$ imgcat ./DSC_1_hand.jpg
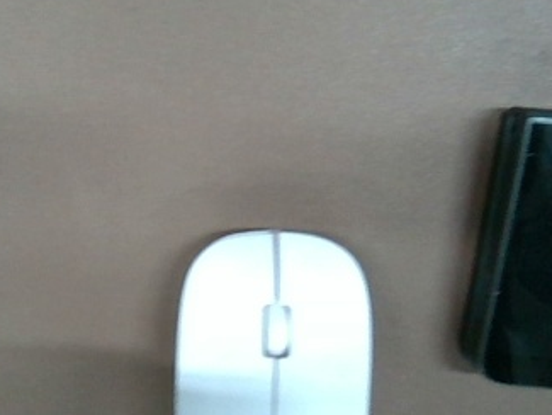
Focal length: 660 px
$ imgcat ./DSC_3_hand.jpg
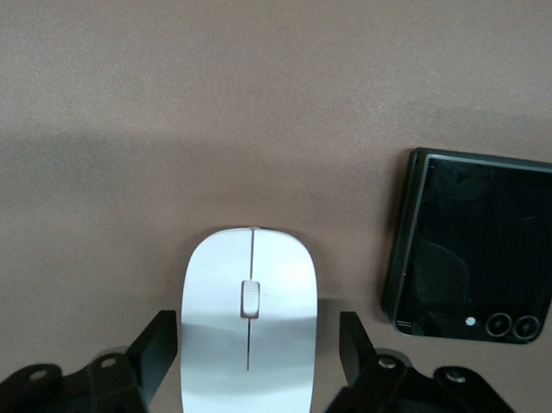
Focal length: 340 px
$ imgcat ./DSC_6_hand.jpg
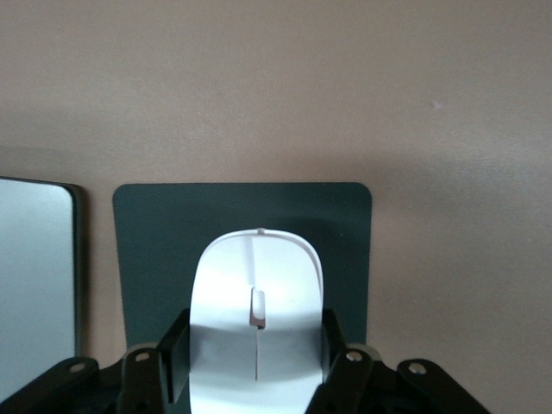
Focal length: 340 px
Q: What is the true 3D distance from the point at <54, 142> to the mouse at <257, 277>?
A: Roughly 0.163 meters.
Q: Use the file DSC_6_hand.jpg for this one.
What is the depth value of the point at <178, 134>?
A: Roughly 0.204 meters.
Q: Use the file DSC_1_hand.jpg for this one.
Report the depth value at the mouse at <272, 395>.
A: Roughly 0.193 meters.
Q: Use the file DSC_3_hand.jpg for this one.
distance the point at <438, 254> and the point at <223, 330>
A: Roughly 0.096 meters.
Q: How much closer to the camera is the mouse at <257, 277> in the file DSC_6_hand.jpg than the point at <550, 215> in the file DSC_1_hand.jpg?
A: 0.064 meters.
